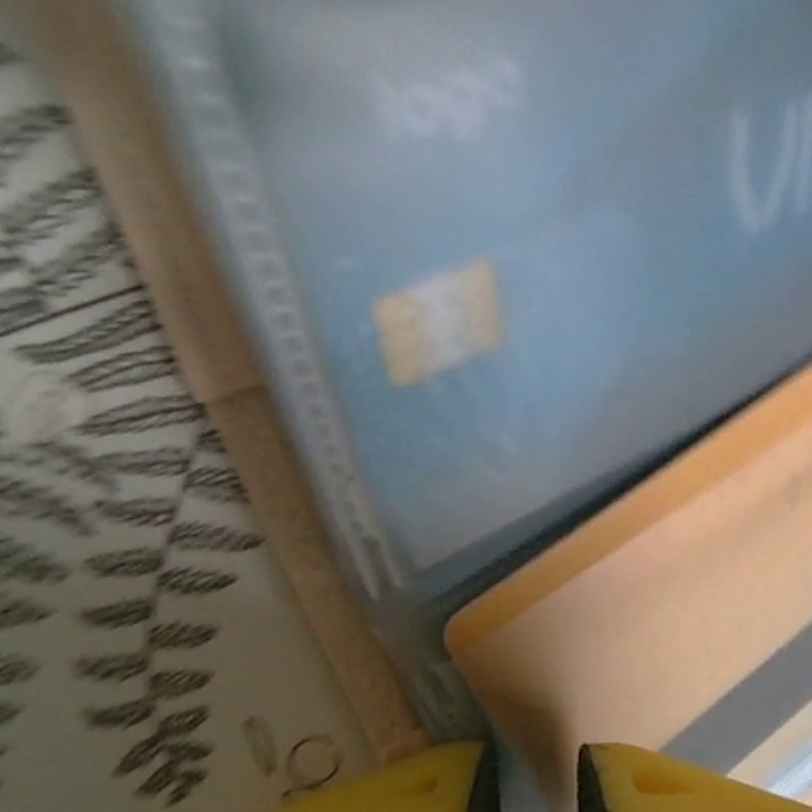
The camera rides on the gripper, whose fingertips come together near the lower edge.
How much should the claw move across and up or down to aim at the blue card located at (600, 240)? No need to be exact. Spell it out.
One centimetre to the right and six centimetres up.
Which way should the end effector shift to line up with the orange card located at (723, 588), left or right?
Right.
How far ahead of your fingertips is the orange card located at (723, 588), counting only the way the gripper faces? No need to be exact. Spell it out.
Two centimetres.
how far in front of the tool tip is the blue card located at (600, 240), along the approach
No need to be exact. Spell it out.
Three centimetres.
